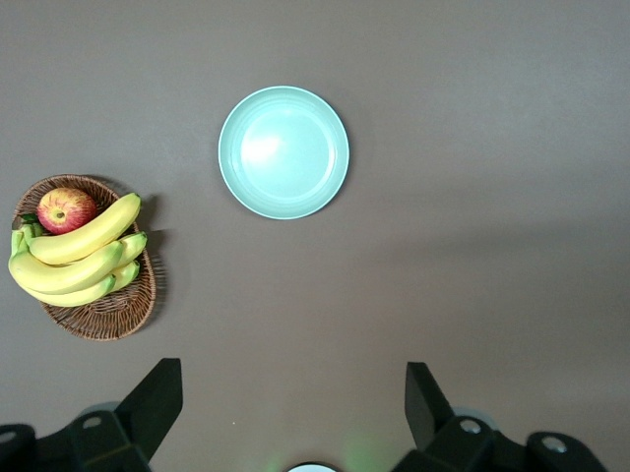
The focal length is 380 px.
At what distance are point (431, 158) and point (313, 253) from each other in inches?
9.49

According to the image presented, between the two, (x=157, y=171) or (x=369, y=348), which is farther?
(x=369, y=348)

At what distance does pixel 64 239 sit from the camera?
0.55m

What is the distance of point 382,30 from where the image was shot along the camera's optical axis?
1.843 feet

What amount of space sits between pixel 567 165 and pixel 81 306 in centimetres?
83.1

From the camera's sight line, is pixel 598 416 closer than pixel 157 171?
No

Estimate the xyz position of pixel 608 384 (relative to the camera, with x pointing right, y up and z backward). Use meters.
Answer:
(0.517, -0.257, -0.672)

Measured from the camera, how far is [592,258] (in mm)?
627

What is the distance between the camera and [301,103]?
574mm

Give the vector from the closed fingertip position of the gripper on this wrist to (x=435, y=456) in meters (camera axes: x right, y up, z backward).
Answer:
(0.037, 0.013, 0.078)

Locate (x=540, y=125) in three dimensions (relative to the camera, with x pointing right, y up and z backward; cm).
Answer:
(34.5, 17.8, -58.6)

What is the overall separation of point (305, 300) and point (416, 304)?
189 mm

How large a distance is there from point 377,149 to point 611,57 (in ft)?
1.22

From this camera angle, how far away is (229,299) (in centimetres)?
65.2

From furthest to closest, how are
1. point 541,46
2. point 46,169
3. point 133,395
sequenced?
1. point 46,169
2. point 541,46
3. point 133,395

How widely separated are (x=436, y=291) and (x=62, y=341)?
0.66 m

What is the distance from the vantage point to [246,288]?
0.65m

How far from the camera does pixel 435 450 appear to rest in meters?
0.09

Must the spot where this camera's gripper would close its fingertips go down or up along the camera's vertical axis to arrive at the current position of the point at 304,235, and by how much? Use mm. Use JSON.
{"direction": "up", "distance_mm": 70}

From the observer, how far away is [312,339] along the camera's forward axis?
0.67 meters

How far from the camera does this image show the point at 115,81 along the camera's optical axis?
58.2cm

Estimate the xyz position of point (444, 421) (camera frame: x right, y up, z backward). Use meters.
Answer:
(0.038, -0.054, -0.113)

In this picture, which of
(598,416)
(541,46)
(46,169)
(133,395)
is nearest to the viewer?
(133,395)

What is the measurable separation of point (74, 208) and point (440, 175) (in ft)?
1.83

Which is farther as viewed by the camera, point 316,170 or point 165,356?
point 165,356

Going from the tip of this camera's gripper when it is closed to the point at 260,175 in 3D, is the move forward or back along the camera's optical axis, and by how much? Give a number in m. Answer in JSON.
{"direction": "forward", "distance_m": 0.436}

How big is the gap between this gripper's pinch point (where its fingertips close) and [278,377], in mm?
552
